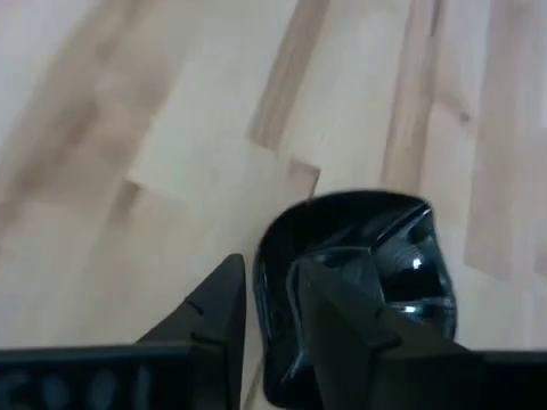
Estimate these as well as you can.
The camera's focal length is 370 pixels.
The camera's distance to the point at (109, 222) comes out to 16 centimeters.
As far as I can tell, the point at (432, 264) is 16 centimeters from the camera.
Looking at the point at (138, 300) and the point at (106, 63), the camera sits closer to the point at (138, 300).
Measured from the camera, the point at (280, 239) is 15 centimeters away.
The photo places the point at (141, 261) at a depth of 15 centimeters.
The z-distance from the camera to the point at (422, 216) is 16 centimeters.
